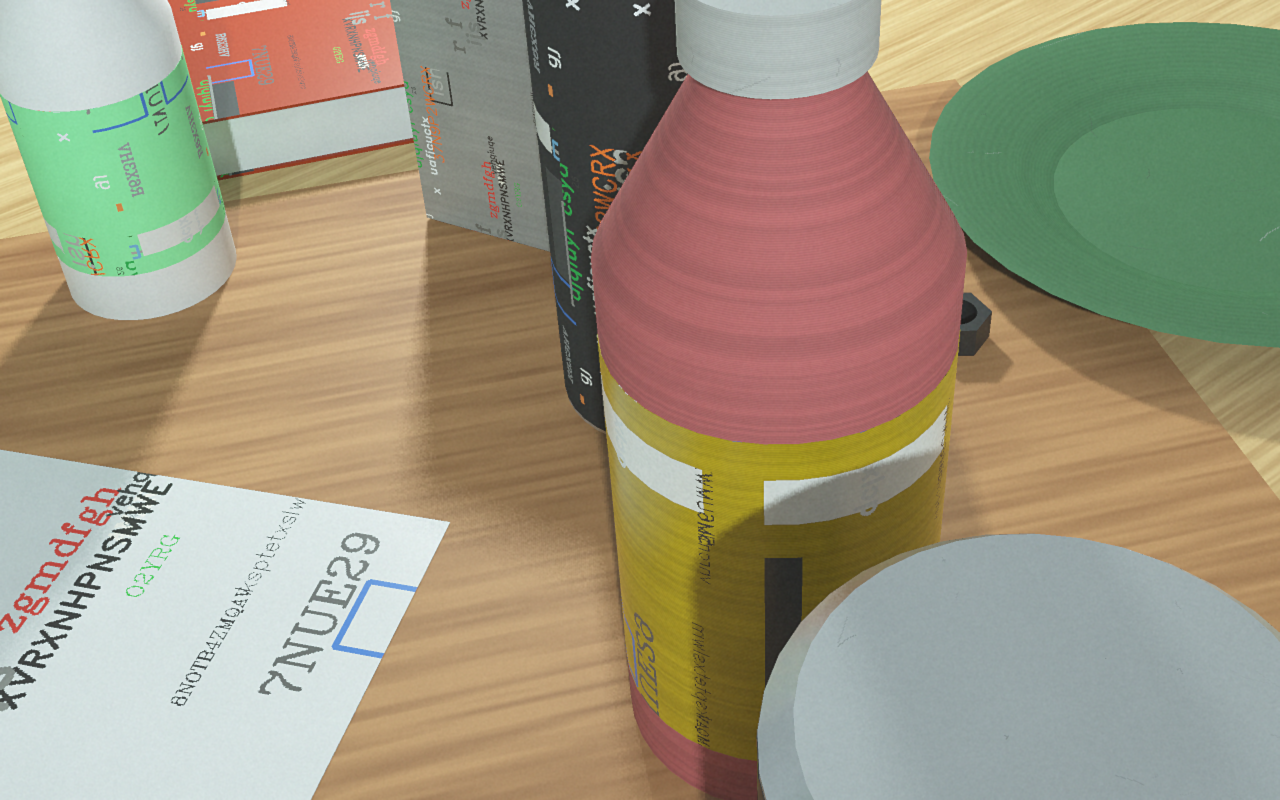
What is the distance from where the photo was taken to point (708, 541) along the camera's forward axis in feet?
0.88

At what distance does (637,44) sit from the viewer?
318mm

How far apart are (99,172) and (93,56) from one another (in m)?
0.03

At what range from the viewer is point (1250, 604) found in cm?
34.6

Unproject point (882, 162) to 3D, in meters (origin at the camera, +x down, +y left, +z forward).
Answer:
(-0.035, -0.036, 0.240)

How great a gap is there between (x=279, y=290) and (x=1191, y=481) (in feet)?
0.81

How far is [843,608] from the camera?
19.0 centimetres

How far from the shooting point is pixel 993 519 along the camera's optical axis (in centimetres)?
37.0

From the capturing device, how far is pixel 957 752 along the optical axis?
0.571ft

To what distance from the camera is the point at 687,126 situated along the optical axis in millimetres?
241

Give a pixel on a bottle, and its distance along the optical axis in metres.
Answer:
(767, 362), 0.240 metres

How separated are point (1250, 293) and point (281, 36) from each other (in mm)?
309

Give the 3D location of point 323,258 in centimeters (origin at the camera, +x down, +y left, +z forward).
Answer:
(-4.1, 9.1, 46.3)

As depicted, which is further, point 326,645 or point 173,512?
point 173,512

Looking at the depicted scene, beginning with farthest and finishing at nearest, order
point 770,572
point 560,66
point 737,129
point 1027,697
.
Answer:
point 560,66 → point 770,572 → point 737,129 → point 1027,697

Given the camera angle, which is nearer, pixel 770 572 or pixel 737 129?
pixel 737 129

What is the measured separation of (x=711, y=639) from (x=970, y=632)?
0.338ft

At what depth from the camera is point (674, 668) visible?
29.8cm
